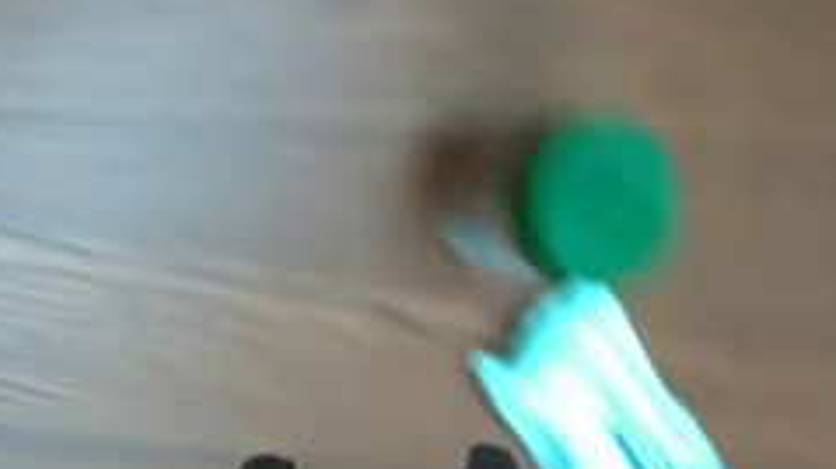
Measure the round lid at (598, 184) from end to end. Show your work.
True span ≈ 6.0 cm
Edge pixels: (598, 117), (598, 278)
Span in pixels = 278 - 117 = 161 px
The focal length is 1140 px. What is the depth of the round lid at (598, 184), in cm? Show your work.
Distance = focal length · true span / span in pixels = 1140 · 6.0 / 161 = 42.5 cm
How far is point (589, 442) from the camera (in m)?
0.52
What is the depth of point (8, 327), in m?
0.42
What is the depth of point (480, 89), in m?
0.51
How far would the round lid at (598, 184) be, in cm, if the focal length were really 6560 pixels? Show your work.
Distance = focal length · true span / span in pixels = 6560 · 6.0 / 161 = 244.5 cm
